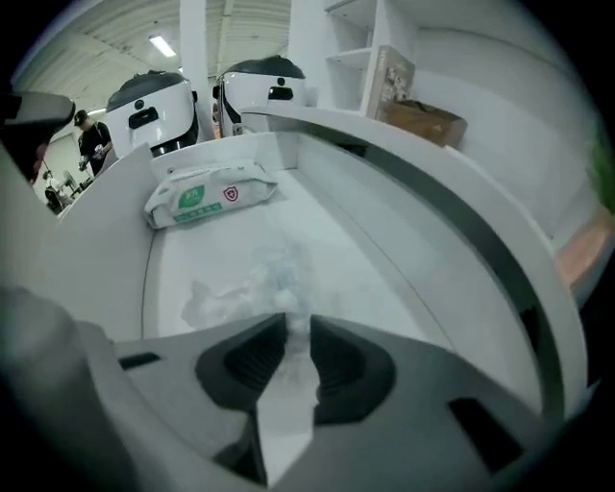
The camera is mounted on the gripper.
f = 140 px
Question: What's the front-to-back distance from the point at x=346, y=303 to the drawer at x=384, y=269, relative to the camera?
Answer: 2.5 centimetres.

